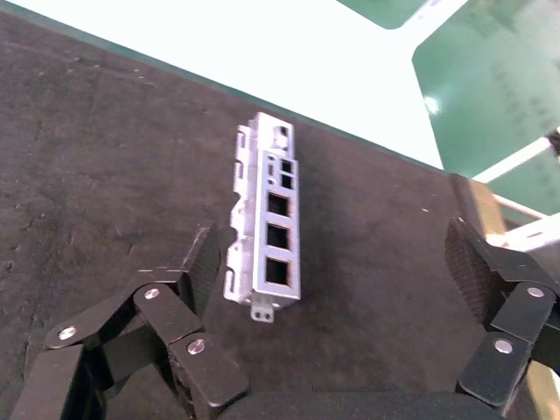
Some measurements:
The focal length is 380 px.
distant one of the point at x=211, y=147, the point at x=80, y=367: point at x=211, y=147
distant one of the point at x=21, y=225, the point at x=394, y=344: point at x=394, y=344
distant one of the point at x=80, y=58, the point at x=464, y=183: point at x=464, y=183
